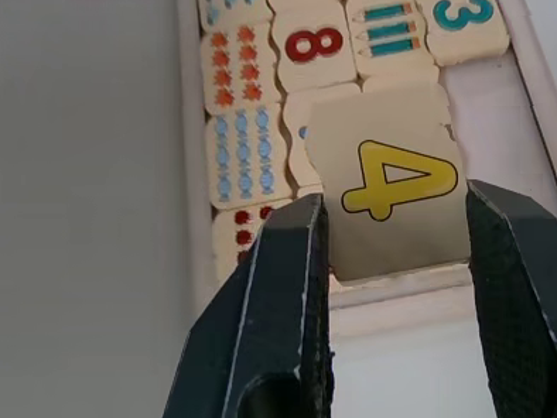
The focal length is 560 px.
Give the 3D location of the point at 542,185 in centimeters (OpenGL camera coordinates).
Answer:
(8.5, 0.7, -17.0)

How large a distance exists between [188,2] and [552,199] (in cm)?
15.7

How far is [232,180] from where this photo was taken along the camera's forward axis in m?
0.192

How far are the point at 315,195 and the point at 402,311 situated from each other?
82 millimetres

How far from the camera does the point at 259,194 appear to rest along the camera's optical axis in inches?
7.40

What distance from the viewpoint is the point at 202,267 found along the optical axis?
188 millimetres

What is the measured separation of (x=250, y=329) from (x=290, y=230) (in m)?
0.021

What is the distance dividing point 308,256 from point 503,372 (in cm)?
3.2

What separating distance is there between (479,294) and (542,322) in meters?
0.031

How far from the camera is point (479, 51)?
7.24 inches

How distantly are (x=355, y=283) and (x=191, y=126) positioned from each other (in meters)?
0.122

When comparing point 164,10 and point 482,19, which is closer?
point 482,19

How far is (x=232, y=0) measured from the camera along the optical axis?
8.47 inches

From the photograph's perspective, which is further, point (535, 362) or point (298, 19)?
point (298, 19)

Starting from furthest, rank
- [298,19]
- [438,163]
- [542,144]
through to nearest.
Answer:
[298,19] → [542,144] → [438,163]

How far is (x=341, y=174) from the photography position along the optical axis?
0.102 meters

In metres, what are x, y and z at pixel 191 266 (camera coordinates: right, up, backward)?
(-0.029, -0.019, -0.191)

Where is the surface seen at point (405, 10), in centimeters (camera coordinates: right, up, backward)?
(4.6, 7.3, -19.6)

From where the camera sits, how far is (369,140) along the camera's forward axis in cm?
10.2

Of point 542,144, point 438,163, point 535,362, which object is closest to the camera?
point 535,362

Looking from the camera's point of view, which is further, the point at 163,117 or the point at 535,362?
the point at 163,117

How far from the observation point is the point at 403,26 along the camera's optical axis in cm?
19.4

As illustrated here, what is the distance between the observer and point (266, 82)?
20.0 centimetres
